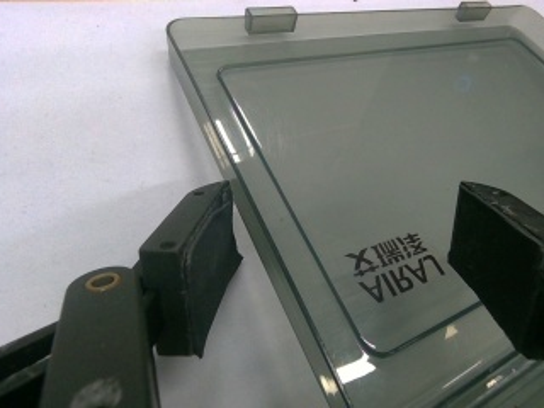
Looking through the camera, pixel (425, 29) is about 181 millimetres away.
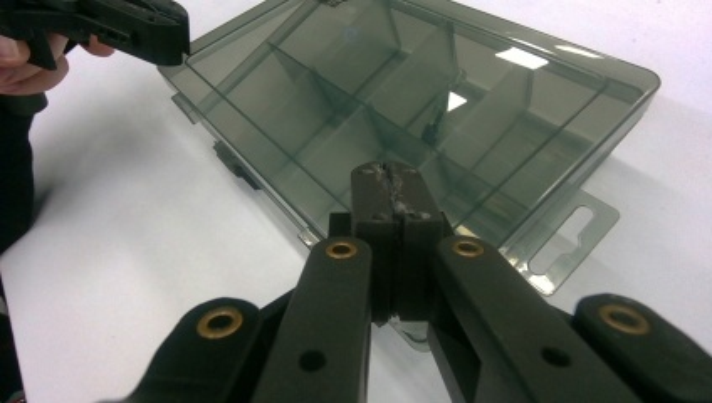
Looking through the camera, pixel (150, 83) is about 339 millimetres away.
